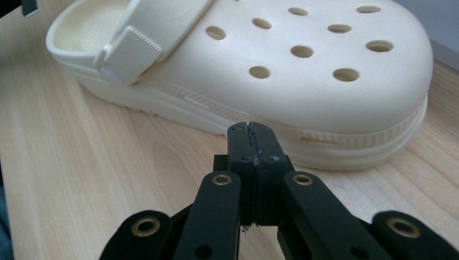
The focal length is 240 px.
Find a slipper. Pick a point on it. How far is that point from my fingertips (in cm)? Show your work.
Where the fingertips would meet: at (247, 143), depth ≈ 11.2 cm
Slipper: at (310, 67), depth ≈ 10.6 cm
Forward = object depth − fingertip depth = 10.6 − 11.2 = -0.6 cm
Right of the fingertips ≈ 2.8 cm
Down from the fingertips ≈ -3.5 cm
Distance = √(forward² + right² + down²) = √((-0.6)² + 2.8² + (-3.5)²) = 4.5 cm
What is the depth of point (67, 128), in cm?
20.8
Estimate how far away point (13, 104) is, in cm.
23.9
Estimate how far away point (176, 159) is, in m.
0.170
